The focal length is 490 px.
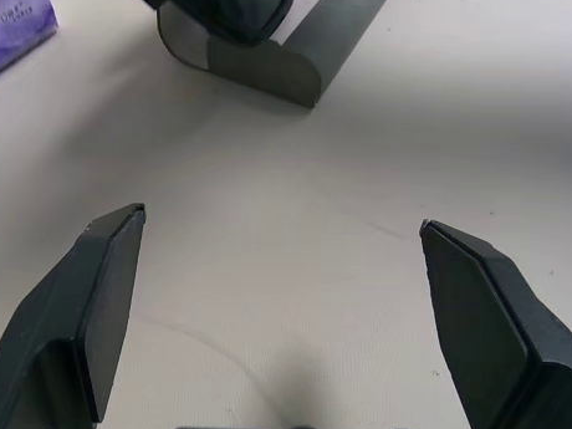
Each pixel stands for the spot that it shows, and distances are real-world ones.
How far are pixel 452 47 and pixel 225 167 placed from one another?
0.483 feet

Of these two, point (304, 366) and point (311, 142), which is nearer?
point (304, 366)

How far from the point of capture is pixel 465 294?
10.6 centimetres

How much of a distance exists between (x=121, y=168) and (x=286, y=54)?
3.35 inches

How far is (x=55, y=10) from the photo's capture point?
25.9 cm

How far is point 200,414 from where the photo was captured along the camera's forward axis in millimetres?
143

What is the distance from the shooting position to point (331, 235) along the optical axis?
18.6 centimetres

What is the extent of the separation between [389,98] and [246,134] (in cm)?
7.3

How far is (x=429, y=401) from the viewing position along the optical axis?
0.153 metres

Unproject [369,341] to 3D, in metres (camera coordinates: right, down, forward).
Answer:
(0.027, 0.041, 0.163)

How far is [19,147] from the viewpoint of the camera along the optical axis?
198 mm

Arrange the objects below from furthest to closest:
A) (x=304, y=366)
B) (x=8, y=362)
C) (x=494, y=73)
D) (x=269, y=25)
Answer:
(x=494, y=73)
(x=269, y=25)
(x=304, y=366)
(x=8, y=362)

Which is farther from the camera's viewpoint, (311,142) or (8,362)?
(311,142)

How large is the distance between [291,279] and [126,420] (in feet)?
0.230

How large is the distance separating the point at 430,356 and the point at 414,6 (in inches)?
8.30

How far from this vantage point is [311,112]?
0.742ft

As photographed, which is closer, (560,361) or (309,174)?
(560,361)

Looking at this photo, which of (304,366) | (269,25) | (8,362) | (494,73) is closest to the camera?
(8,362)

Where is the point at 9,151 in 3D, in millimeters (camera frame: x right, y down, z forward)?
(-118, -27, 197)

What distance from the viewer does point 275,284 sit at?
172 millimetres

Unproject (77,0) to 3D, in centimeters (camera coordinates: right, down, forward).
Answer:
(-11.9, -12.3, 26.6)

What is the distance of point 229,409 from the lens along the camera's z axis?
14.5 centimetres

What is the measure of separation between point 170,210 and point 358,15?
0.138 metres
